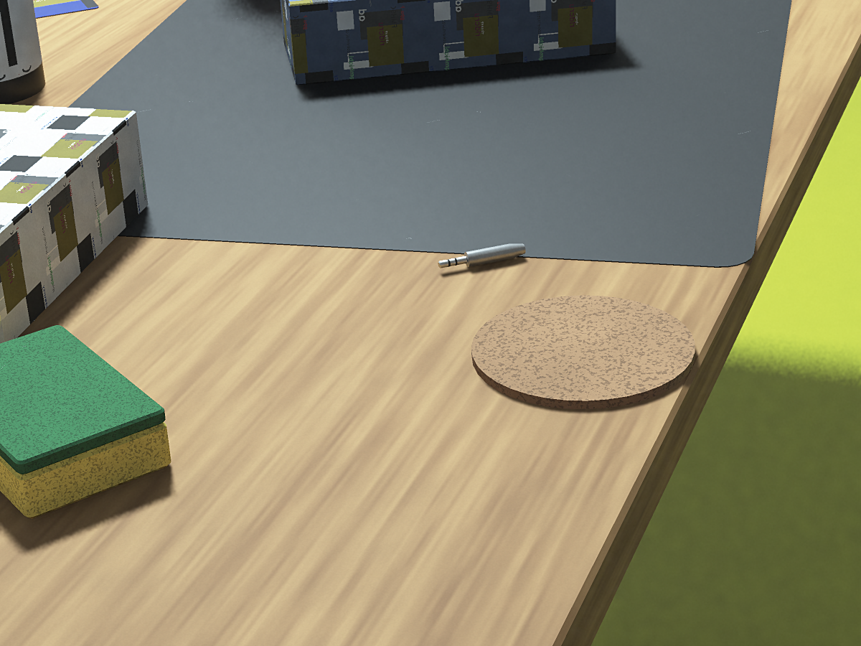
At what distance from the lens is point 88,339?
31.82 inches

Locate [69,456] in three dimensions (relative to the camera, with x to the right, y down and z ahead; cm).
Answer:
(-13.6, 5.0, 67.6)

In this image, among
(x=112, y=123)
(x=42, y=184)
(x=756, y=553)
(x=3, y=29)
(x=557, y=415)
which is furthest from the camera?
(x=756, y=553)

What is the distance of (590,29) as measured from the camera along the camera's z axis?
1107 millimetres

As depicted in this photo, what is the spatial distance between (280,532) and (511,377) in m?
0.137

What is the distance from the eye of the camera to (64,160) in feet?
2.815

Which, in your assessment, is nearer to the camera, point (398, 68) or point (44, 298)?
point (44, 298)

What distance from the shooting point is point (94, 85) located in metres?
1.110

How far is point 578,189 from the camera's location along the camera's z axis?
36.68 inches

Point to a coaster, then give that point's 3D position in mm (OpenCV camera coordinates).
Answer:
(583, 352), at (65, 12, 767)

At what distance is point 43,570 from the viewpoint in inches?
25.53

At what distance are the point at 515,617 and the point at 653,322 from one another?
0.215 meters

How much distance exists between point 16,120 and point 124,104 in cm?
17.3

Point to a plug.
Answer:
[486,255]

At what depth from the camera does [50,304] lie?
2.761ft

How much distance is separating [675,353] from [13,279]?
0.966 ft

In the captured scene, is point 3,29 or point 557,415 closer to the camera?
point 557,415

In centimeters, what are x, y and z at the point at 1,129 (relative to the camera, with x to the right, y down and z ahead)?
(-21.5, -9.7, 89.9)

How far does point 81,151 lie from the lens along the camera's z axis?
0.868m
